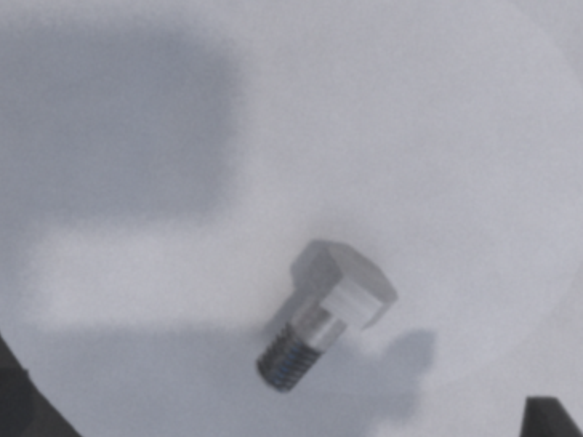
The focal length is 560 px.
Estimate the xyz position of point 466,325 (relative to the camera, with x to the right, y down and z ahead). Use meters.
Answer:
(0.045, 0.027, 0.141)

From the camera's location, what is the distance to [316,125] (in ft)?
0.420

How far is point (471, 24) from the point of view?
11.9cm

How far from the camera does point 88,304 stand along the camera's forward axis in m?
0.139

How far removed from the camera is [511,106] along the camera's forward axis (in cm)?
12.3

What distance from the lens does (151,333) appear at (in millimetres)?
143

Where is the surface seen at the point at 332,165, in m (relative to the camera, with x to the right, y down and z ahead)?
(0.010, -0.012, 0.131)

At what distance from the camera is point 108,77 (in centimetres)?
12.3

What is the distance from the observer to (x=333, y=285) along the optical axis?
0.395 feet

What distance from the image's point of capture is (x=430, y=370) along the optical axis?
146 millimetres
